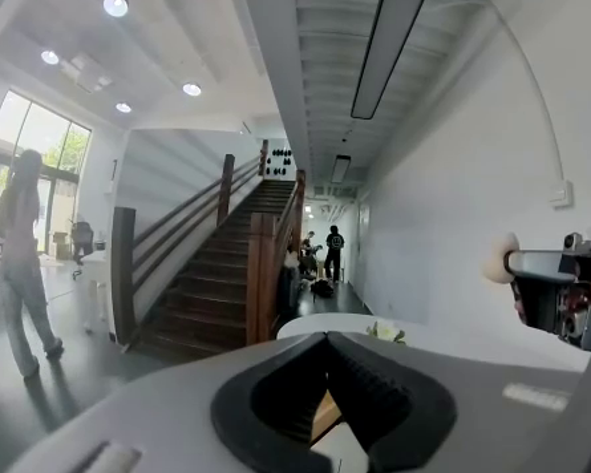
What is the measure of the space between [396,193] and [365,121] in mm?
973

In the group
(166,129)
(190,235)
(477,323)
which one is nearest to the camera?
(477,323)

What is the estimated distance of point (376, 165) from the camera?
3.098 metres

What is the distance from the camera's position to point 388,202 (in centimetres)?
246.1

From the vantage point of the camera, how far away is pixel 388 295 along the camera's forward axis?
7.368ft

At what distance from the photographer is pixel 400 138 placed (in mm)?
2044

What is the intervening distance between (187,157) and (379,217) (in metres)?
2.876

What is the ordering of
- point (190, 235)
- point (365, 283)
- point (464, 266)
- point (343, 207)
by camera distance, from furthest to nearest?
point (343, 207) → point (365, 283) → point (190, 235) → point (464, 266)

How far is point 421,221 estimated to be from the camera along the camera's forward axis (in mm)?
1552

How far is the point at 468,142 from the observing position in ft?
2.973

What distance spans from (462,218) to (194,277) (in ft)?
8.981

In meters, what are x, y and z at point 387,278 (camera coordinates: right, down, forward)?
(1.151, 0.540, 2.340)

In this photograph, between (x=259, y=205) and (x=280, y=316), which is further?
(x=259, y=205)

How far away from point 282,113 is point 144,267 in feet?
7.019

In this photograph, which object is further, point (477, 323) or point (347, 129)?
point (347, 129)

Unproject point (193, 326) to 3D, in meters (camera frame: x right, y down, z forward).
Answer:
(-1.031, 0.878, 1.837)

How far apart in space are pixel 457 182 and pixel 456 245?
425 mm

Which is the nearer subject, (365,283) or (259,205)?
(365,283)

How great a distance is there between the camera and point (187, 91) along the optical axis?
15.322ft

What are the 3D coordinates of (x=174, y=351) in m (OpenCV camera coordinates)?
(-1.159, 1.059, 1.634)

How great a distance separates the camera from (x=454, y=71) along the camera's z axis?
906 mm

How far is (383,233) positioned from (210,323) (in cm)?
237.6

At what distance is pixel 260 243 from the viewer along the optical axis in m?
1.380
